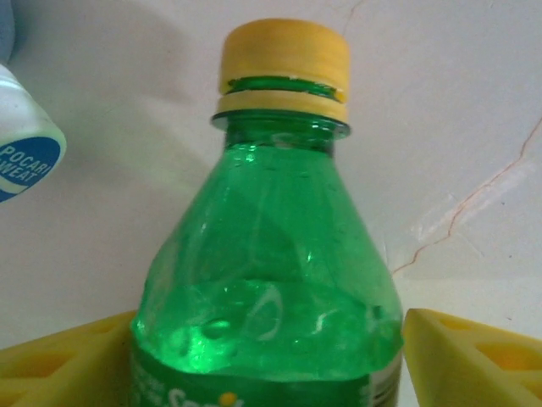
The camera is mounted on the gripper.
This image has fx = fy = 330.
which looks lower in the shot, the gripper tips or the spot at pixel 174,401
In the shot, the spot at pixel 174,401 appears lower than the gripper tips.
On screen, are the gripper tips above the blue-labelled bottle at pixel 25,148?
No.
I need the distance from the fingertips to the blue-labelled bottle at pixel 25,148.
0.076 m.
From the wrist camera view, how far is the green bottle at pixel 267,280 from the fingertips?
The gap is 0.038 m.
